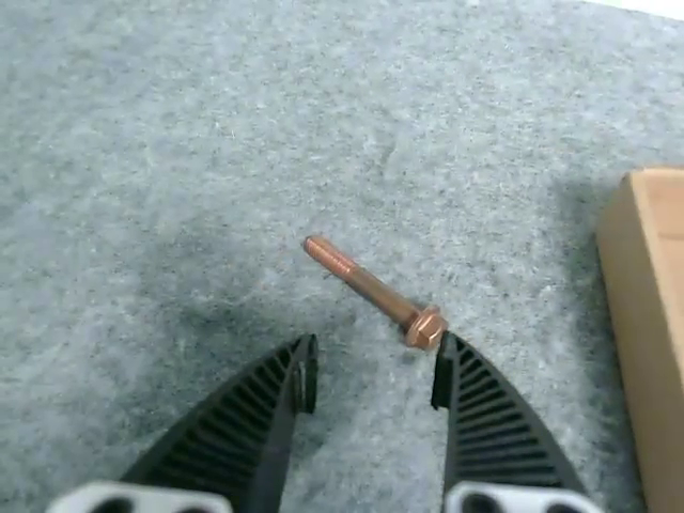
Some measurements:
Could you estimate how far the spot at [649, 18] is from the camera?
Around 32.6 cm
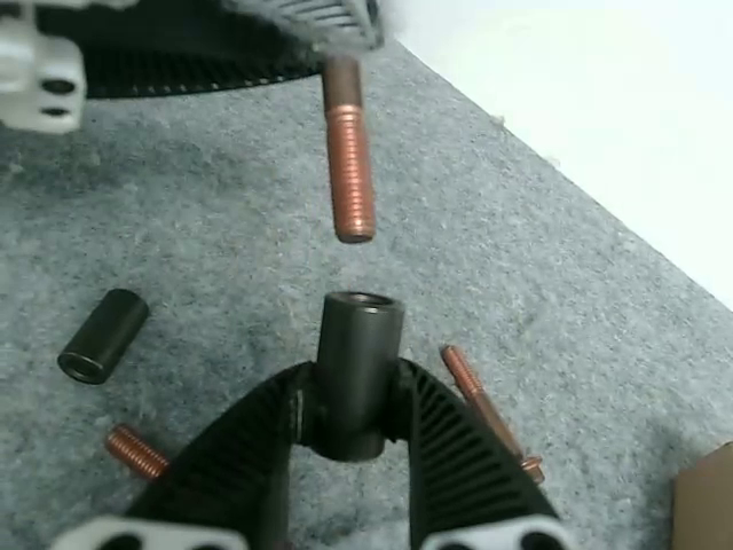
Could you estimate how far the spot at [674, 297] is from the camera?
Around 38.6 cm
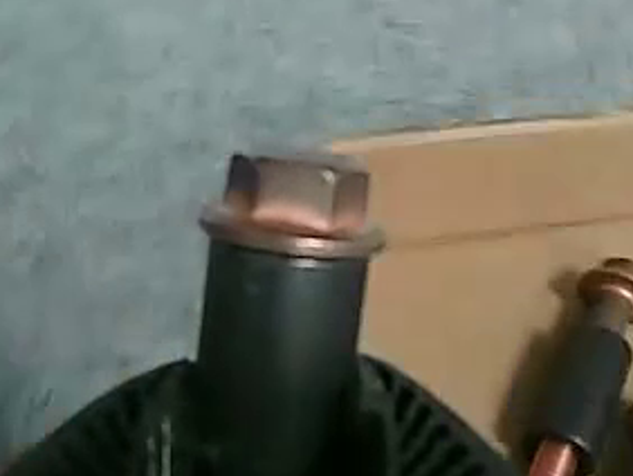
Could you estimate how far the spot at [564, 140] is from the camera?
Around 26.7 cm
